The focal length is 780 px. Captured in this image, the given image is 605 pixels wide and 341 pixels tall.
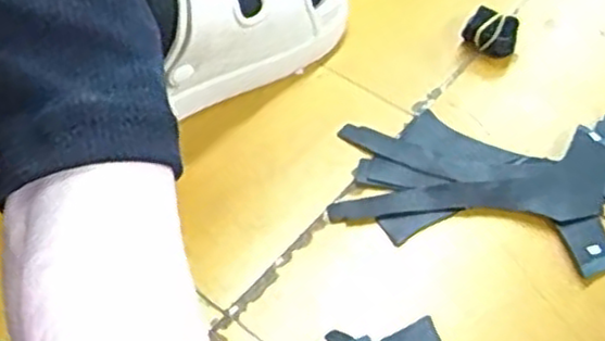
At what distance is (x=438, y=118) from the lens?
1.825 feet

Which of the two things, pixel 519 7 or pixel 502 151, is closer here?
pixel 502 151

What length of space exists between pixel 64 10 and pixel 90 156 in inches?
1.80

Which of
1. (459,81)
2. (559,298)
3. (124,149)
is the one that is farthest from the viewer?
(459,81)

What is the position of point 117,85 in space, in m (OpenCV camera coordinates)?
(-0.053, -0.024, 0.223)

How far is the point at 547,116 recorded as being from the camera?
54.4 centimetres

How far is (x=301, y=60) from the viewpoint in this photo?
58.6cm

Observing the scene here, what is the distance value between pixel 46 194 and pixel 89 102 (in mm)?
28

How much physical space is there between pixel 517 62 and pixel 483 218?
0.152 metres

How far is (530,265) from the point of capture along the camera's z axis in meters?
0.480

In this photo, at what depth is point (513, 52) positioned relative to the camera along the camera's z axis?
586mm

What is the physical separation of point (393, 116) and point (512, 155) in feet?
0.293

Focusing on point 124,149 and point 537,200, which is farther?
point 537,200

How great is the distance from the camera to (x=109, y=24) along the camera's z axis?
8.92 inches

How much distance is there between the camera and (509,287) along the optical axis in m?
0.470

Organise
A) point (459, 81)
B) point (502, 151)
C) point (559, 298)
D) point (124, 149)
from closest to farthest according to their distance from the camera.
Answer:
point (124, 149) → point (559, 298) → point (502, 151) → point (459, 81)

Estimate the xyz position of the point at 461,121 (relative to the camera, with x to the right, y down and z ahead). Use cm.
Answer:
(11.3, -3.5, 55.4)

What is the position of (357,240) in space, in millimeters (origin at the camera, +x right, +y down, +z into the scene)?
(35, 45, 497)

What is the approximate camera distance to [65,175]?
0.697 feet

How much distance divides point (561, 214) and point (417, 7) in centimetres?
22.1

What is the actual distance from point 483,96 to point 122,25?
38.7 cm

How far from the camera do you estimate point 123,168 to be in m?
0.214

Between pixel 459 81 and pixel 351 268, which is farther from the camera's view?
pixel 459 81
